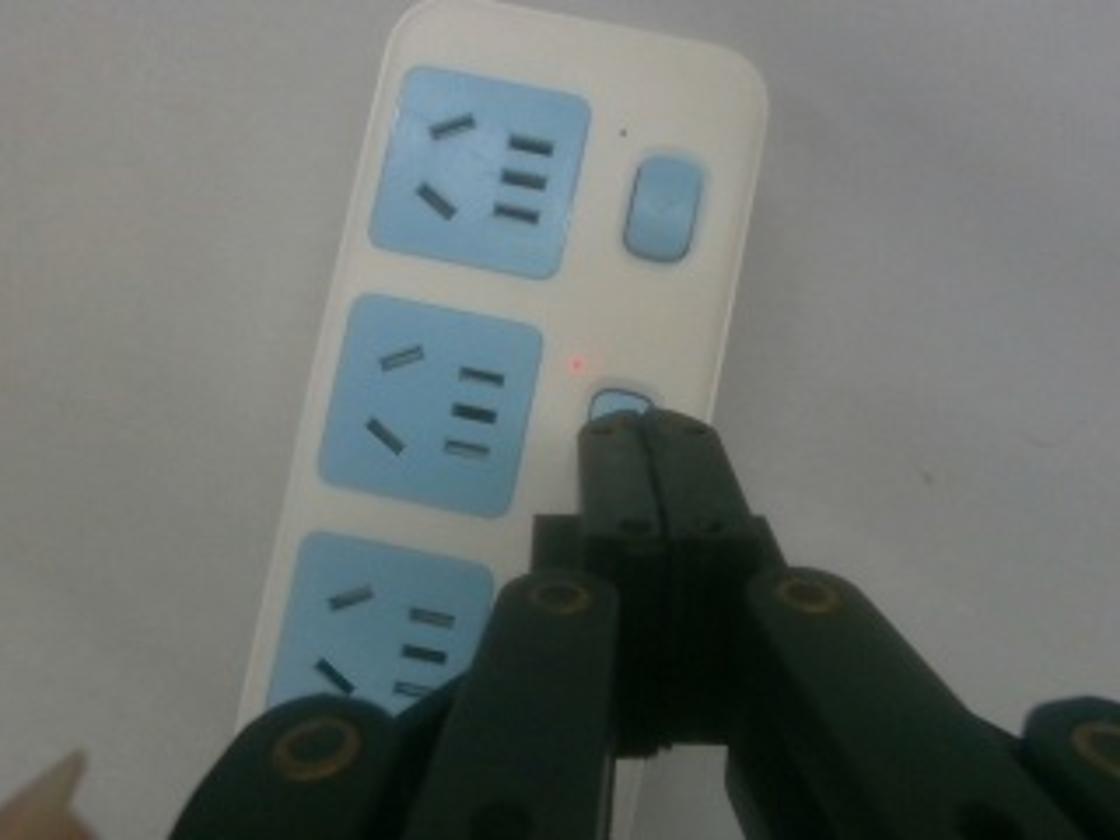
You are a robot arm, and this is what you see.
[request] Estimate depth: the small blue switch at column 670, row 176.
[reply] 13.5 centimeters
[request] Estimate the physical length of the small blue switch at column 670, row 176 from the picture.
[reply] 1.9 centimeters
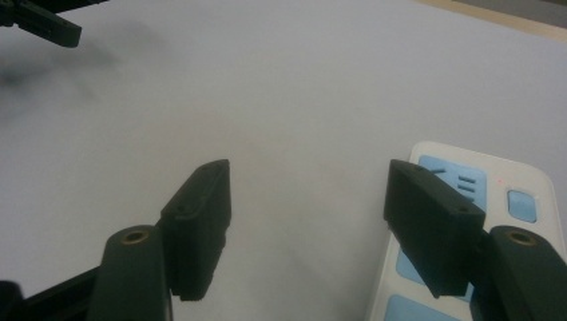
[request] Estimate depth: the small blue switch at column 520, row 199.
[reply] 14.3 centimeters
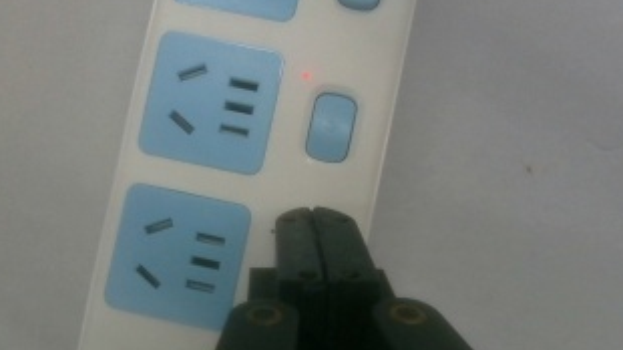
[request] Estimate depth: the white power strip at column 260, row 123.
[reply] 11.6 centimeters
